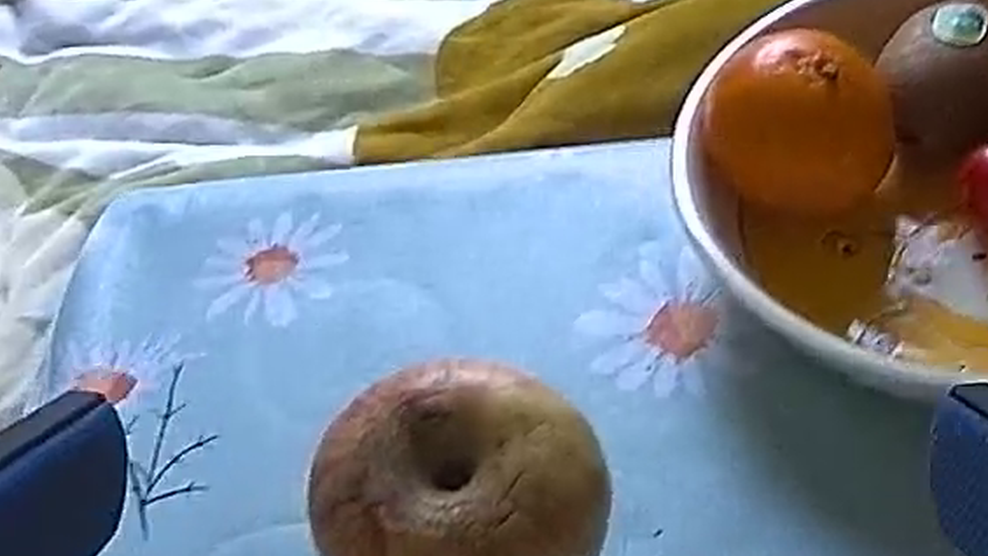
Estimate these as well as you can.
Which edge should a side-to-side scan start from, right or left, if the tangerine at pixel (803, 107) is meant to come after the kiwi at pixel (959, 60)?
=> Right.
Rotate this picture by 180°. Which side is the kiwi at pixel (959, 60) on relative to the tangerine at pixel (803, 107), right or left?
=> Left.
